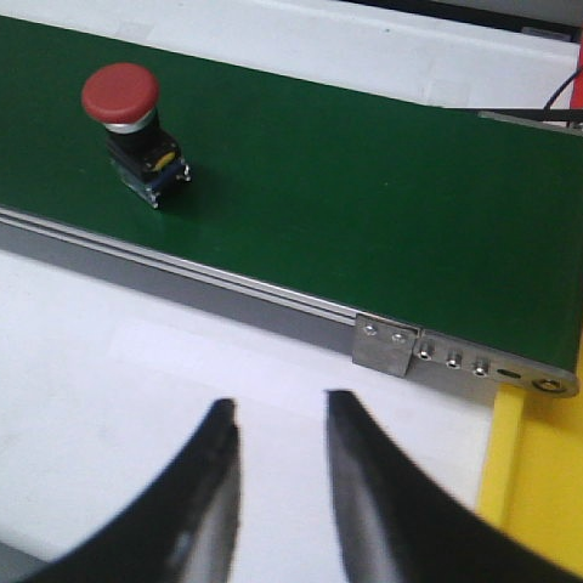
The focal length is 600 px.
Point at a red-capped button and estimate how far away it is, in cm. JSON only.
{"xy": [119, 94], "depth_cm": 29.3}
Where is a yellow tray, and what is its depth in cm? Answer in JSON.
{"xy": [549, 494], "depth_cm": 33.3}
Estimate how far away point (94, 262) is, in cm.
42.6
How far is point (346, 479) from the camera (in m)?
0.102
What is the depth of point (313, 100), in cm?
39.1
